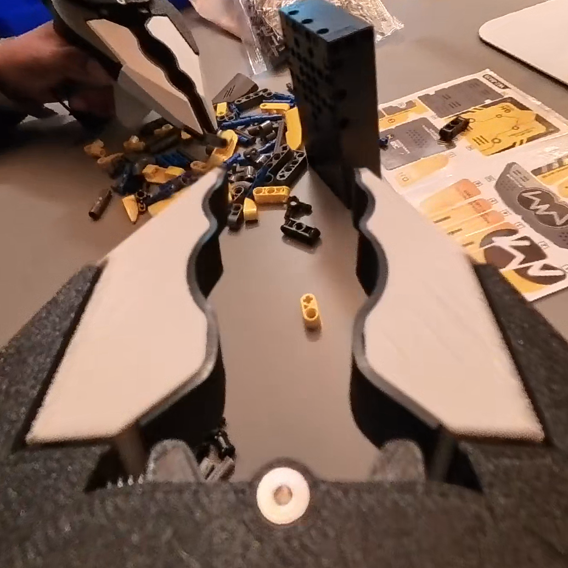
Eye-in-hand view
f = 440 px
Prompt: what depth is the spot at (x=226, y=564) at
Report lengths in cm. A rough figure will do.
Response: Around 5 centimetres.

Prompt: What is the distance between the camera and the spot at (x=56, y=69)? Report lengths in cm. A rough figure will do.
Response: That's 32 centimetres.

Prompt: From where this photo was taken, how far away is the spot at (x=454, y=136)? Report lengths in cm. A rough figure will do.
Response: 28 centimetres, roughly.

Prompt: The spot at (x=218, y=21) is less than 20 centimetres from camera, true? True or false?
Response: false

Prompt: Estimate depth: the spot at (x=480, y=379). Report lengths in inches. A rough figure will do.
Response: Approximately 3 inches.

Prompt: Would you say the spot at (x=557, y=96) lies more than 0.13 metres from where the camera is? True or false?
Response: true

